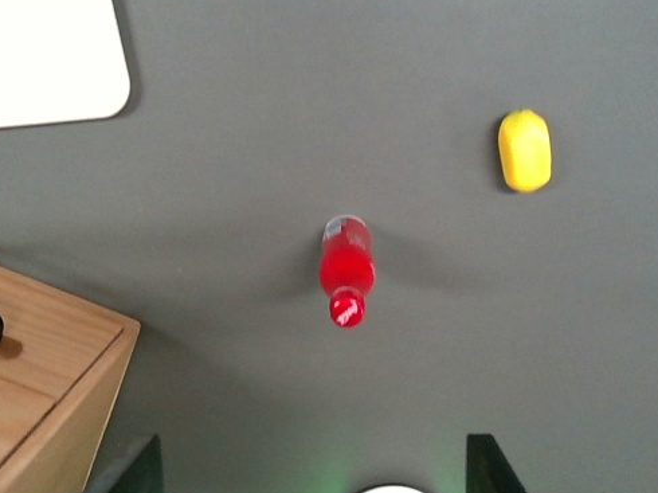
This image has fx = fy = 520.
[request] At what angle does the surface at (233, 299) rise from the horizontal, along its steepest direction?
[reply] ~0°
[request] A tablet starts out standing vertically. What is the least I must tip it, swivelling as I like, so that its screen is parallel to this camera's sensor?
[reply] ~71°
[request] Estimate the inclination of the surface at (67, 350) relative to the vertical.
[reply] ~1°
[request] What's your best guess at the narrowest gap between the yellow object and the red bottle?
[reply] ~6 in
